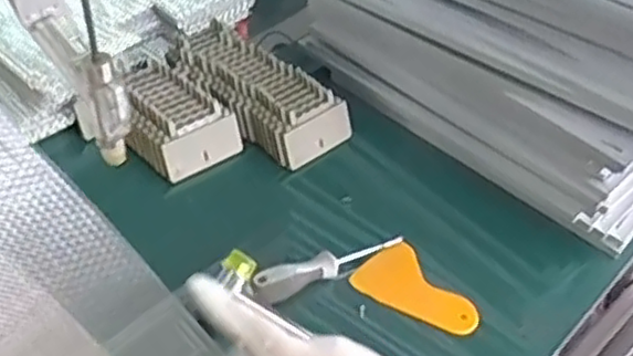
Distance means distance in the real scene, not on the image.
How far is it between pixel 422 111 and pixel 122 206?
18.68 inches

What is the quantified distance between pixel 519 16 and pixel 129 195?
59.8cm

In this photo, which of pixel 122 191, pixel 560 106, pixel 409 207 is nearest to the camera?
pixel 560 106

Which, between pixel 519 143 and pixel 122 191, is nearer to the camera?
pixel 519 143

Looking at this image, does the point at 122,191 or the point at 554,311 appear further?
the point at 122,191

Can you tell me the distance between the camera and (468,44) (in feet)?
2.18

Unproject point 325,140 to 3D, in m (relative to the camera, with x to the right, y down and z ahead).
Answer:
(0.008, -0.037, 0.747)

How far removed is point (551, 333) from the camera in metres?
0.81

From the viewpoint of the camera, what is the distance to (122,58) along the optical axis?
0.73 meters

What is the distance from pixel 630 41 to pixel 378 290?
27.7cm

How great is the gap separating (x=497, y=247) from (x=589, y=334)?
0.855 ft

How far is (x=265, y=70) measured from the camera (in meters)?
0.76

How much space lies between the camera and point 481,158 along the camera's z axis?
744 millimetres

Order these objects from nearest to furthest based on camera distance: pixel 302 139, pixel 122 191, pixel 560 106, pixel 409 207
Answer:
pixel 560 106 → pixel 302 139 → pixel 409 207 → pixel 122 191

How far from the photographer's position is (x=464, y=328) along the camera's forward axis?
64.0cm

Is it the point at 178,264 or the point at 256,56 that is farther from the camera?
the point at 178,264

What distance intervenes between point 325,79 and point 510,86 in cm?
23.2

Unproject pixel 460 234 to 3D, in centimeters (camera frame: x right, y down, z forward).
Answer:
(14.7, 5.9, 79.9)

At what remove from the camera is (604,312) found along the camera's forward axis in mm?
931

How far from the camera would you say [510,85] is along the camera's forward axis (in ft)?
2.16

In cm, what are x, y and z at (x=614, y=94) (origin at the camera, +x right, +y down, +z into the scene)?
(23.5, -6.7, 62.0)

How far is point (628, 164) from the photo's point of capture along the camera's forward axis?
0.63m

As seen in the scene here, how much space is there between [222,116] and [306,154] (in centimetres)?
9.1
